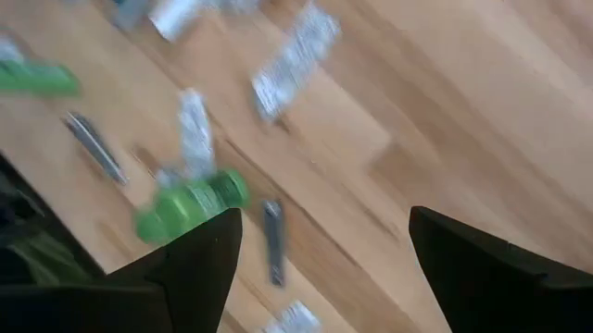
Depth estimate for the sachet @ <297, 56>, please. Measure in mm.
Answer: 222 mm
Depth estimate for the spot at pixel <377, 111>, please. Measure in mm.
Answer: 213 mm
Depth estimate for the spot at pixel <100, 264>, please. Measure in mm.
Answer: 327 mm
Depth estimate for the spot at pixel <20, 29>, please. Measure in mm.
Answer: 304 mm
